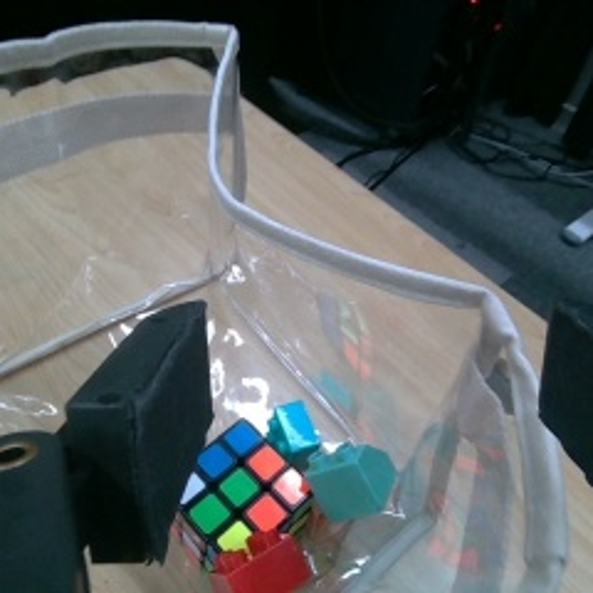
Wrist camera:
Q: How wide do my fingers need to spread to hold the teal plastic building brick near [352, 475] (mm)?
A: Around 43 mm
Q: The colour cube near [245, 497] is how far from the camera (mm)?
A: Around 258 mm
